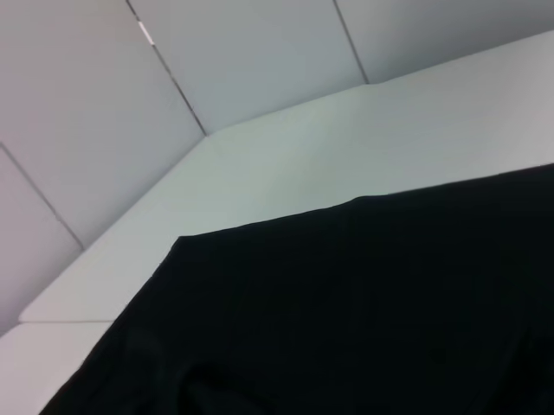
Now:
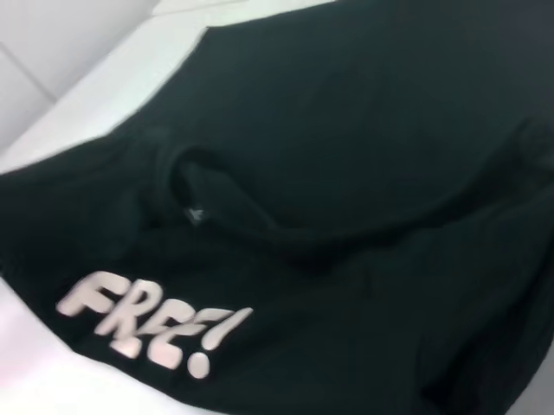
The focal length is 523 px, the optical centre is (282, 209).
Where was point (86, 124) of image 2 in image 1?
out of view
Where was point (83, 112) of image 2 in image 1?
out of view
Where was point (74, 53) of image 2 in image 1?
out of view
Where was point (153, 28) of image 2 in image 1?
[17, 344]
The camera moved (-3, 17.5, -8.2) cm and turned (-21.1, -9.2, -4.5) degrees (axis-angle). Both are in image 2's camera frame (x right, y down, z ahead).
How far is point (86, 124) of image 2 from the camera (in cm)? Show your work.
Same point in image 1: out of view, so can't triangulate
Depth: about 72.2 cm
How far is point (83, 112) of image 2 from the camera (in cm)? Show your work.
Same point in image 1: out of view, so can't triangulate
Depth: about 76.3 cm
